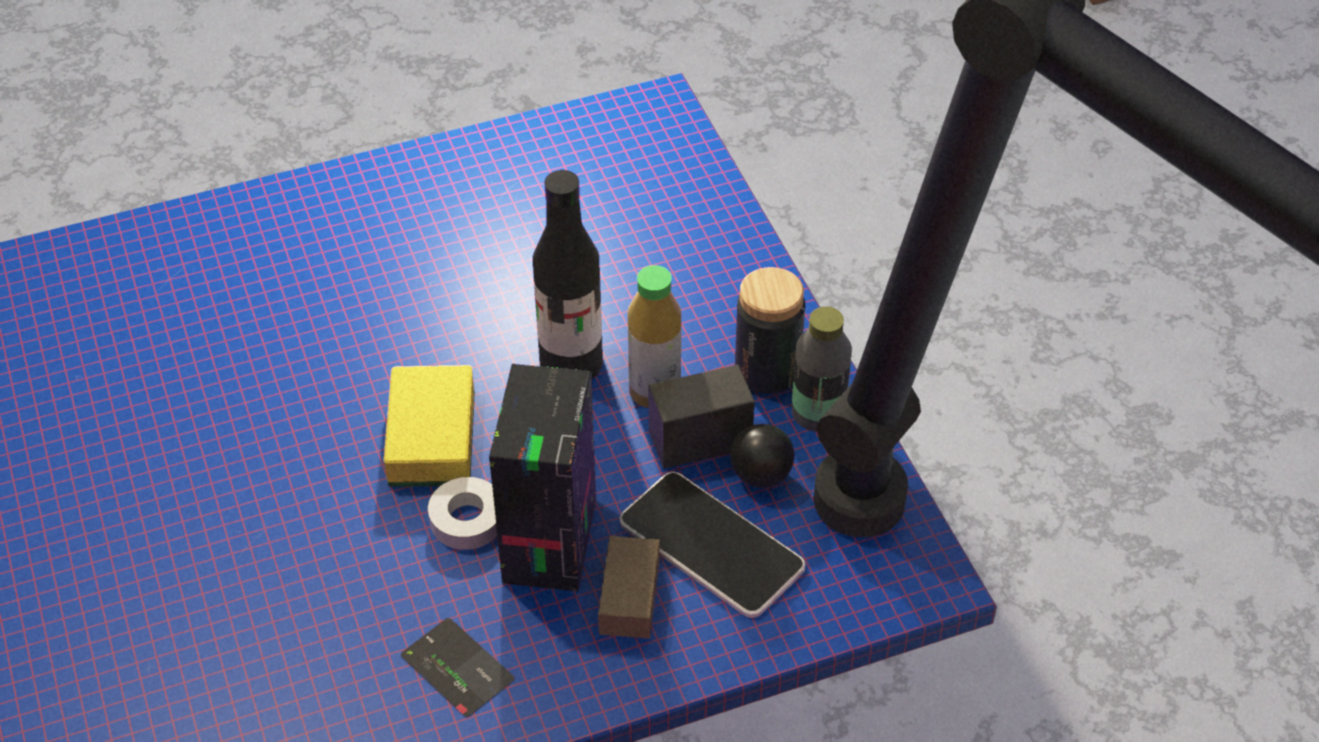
the card seen at (457, 667) distance from lens - 5.5 ft.
longest extent of the box seen at (628, 587) - 0.3 ft.
true width of the block seen at (698, 414) - 0.3 ft.
the block seen at (698, 414) depth value - 5.8 ft.
camera depth of the bottle seen at (567, 282) - 5.8 ft.
